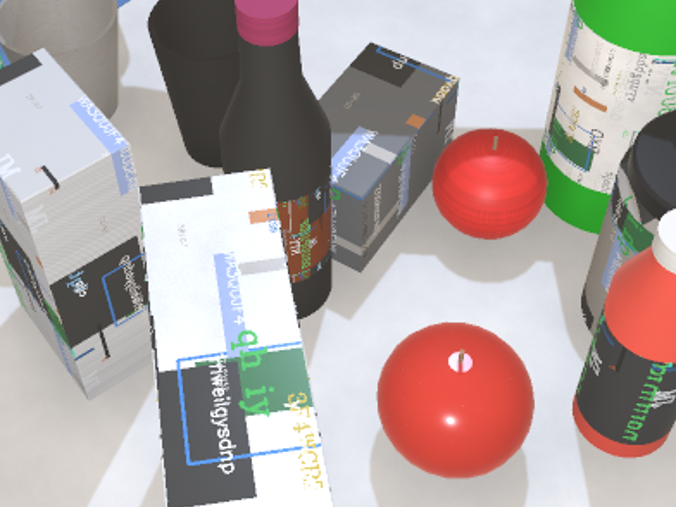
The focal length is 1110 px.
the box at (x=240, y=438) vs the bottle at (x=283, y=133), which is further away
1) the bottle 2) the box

1

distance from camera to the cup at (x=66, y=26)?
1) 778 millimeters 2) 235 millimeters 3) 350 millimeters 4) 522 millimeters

1

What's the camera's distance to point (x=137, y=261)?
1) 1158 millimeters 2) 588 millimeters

2

